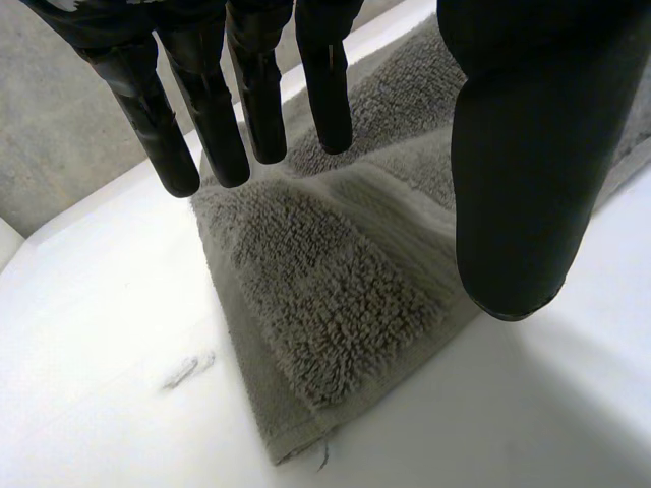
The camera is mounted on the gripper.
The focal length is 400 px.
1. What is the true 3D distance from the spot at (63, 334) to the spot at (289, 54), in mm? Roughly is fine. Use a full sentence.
A string stretched from the spot at (63, 334) to the spot at (289, 54) would measure 570 millimeters.
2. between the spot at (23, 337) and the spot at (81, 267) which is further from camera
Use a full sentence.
Of the spot at (23, 337) and the spot at (81, 267), the more remote from the camera is the spot at (81, 267).
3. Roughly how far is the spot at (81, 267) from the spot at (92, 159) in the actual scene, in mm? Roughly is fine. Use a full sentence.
The direct distance between the spot at (81, 267) and the spot at (92, 159) works out to 349 millimeters.
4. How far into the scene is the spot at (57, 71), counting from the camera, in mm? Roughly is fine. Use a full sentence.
The spot at (57, 71) sits 568 millimeters from the camera.
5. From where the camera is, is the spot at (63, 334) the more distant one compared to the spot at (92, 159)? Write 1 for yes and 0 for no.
0
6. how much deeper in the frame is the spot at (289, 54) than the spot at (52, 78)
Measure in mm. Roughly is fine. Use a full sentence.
The spot at (289, 54) is more remote from the camera than the spot at (52, 78) by 100 millimeters.
